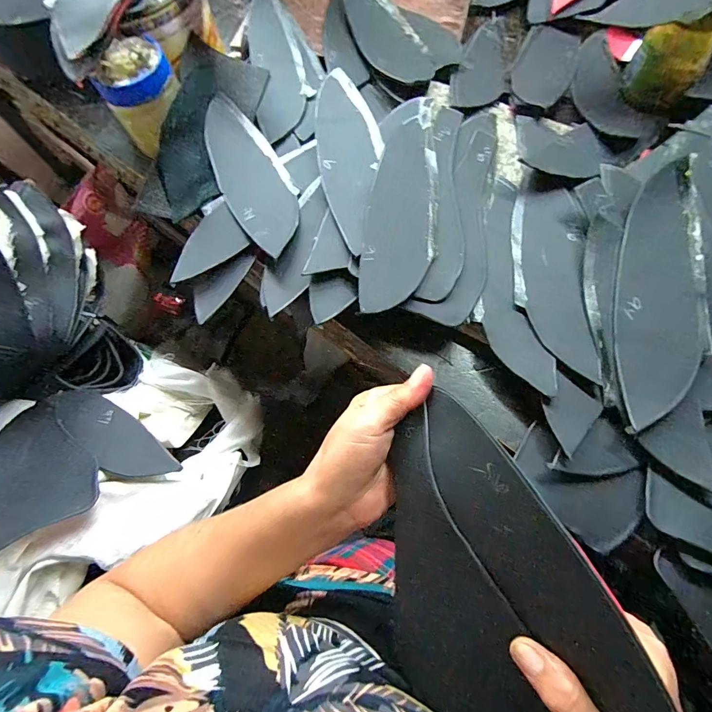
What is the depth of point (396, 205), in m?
0.348
